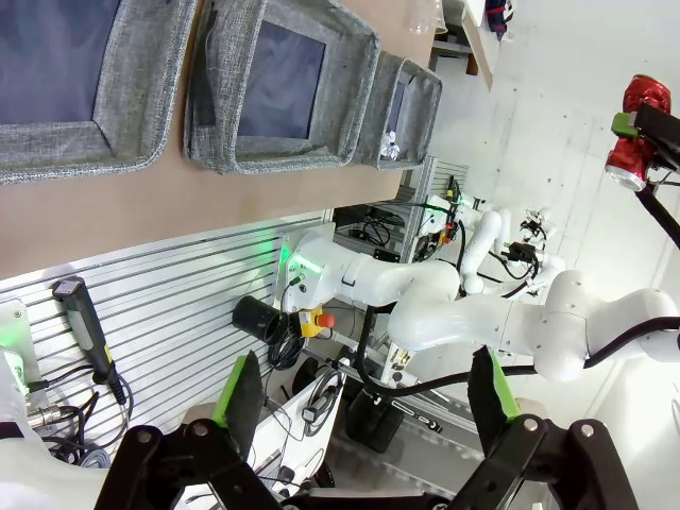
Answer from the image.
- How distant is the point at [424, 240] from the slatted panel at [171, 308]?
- 163.7 cm
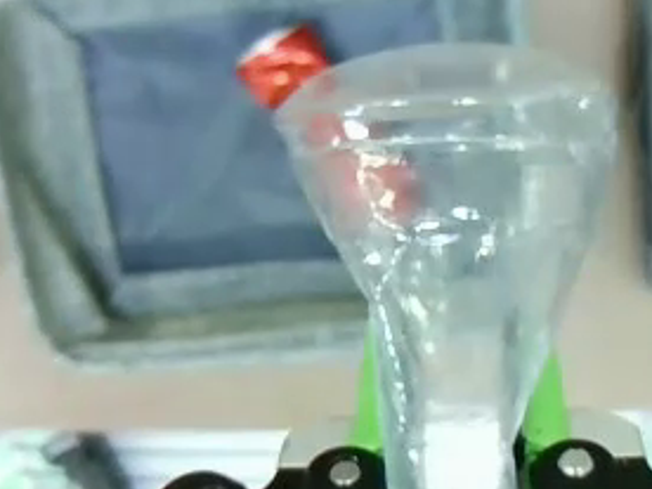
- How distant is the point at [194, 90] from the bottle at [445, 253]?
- 40.5 cm
